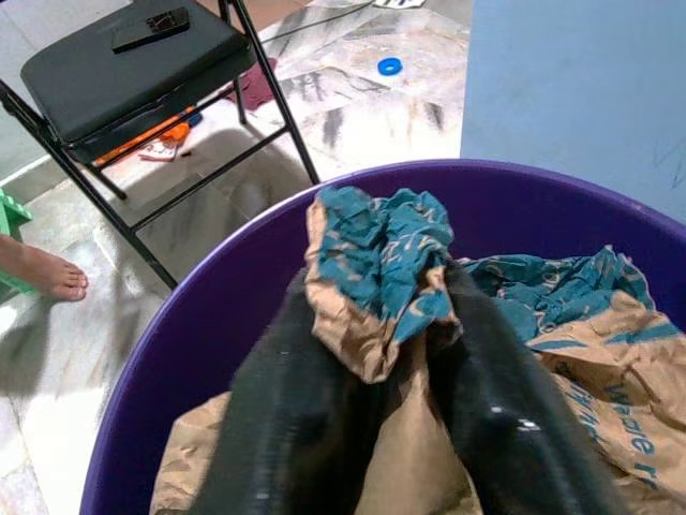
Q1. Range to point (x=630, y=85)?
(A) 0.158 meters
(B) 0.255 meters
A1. B

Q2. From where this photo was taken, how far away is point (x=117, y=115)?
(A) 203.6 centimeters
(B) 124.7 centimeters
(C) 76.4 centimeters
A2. C

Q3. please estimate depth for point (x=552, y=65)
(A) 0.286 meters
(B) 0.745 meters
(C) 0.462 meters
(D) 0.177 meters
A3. A

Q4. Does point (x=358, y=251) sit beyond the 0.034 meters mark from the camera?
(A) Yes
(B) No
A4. A

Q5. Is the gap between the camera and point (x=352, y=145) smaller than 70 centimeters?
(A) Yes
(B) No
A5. B

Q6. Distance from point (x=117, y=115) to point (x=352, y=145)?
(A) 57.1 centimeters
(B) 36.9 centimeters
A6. A

